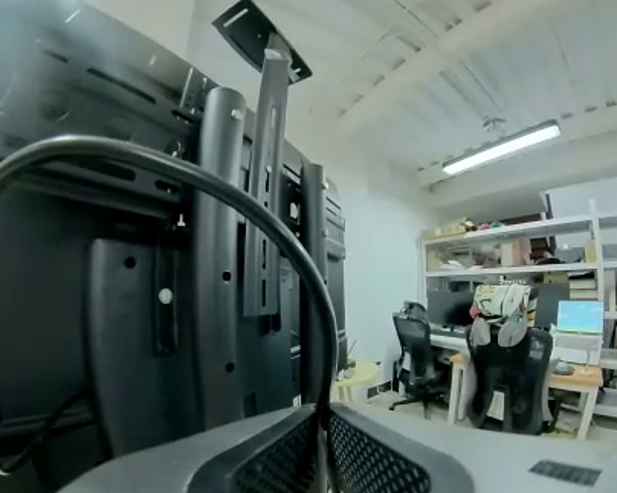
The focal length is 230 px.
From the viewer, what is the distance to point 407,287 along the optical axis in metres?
2.790

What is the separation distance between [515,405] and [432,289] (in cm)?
215.9

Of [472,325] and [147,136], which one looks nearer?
[147,136]

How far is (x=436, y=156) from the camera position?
288.4 centimetres

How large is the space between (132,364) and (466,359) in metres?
1.732

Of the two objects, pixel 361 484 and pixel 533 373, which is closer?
pixel 361 484

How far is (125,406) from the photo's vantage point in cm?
18.6

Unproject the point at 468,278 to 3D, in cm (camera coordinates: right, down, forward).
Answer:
(213.4, 37.0, 266.6)

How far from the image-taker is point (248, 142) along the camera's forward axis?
36.7cm

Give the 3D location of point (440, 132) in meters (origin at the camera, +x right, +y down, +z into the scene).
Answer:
(1.489, -1.381, 2.369)

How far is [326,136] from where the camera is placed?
2374 mm

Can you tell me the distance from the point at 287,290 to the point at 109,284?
31.8cm

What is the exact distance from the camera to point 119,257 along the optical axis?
22.3 centimetres

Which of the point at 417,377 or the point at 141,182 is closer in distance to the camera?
the point at 141,182

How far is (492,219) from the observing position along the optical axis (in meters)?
3.517

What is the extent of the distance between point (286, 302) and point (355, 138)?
2633 mm

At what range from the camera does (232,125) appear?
254 mm
